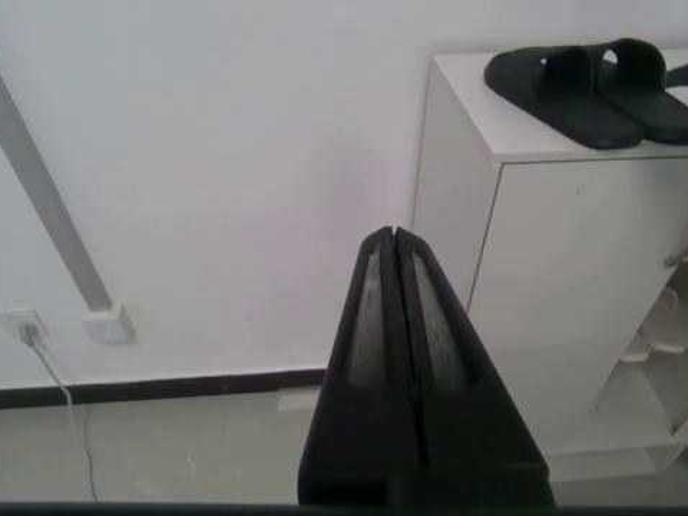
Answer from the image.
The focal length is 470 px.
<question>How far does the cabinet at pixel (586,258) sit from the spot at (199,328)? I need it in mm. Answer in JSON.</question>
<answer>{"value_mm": 569}</answer>
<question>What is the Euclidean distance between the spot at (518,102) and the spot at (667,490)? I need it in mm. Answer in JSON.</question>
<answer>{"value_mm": 787}</answer>
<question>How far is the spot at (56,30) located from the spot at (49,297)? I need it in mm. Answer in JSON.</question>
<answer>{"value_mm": 378}</answer>
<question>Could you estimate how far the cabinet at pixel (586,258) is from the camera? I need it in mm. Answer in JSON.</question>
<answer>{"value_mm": 411}</answer>
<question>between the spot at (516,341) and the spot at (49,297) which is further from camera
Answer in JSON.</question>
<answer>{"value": "spot at (49,297)"}</answer>
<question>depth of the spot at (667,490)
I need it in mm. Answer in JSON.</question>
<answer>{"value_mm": 784}</answer>
